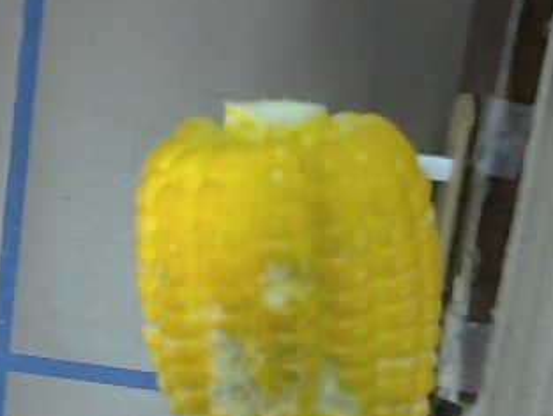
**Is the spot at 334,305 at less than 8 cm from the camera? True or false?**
False

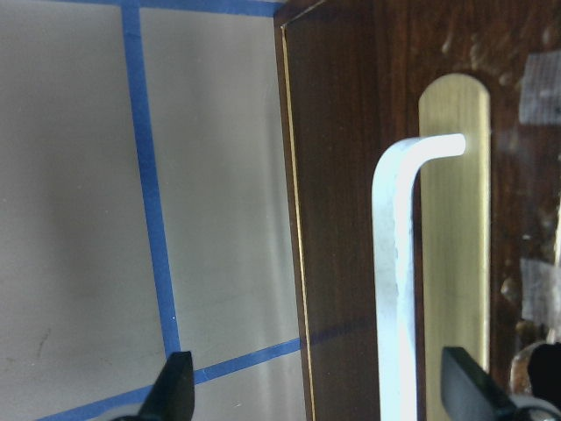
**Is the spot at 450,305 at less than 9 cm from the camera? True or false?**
False

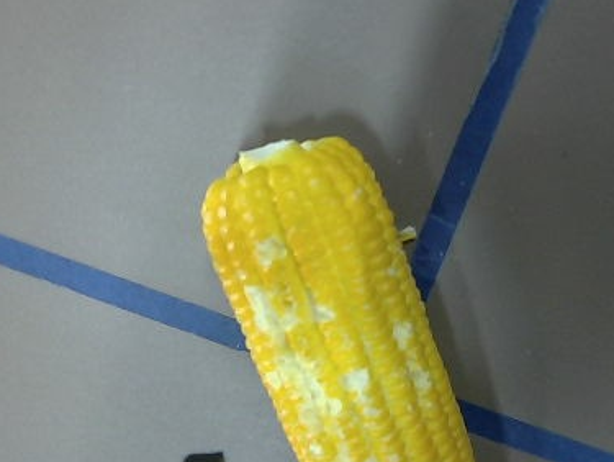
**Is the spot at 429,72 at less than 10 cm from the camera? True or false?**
False

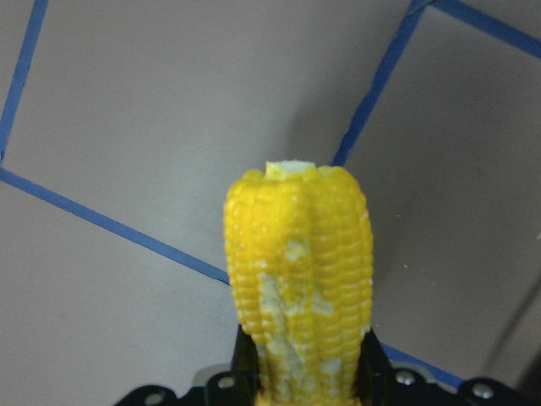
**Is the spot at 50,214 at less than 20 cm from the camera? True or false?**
False

